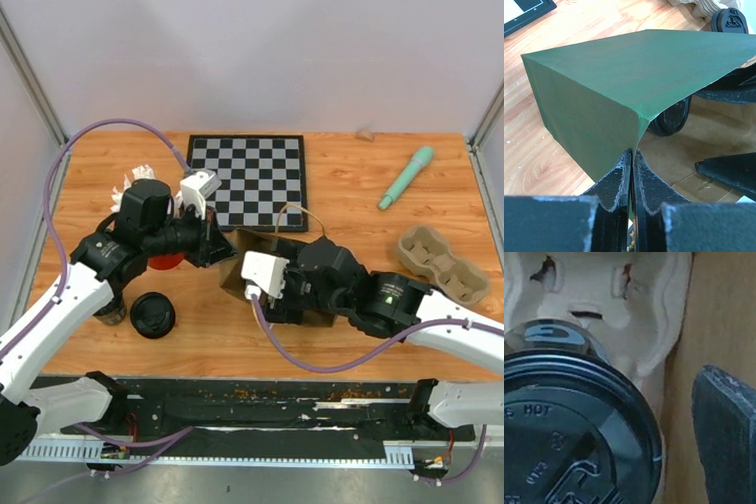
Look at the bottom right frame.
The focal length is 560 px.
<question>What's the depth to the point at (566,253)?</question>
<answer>0.275 metres</answer>
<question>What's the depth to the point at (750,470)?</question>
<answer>0.105 metres</answer>
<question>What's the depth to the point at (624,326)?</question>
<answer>0.289 metres</answer>
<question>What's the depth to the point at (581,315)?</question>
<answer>0.291 metres</answer>
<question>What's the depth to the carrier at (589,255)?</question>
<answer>0.276 metres</answer>
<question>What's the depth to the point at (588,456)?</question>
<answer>0.199 metres</answer>
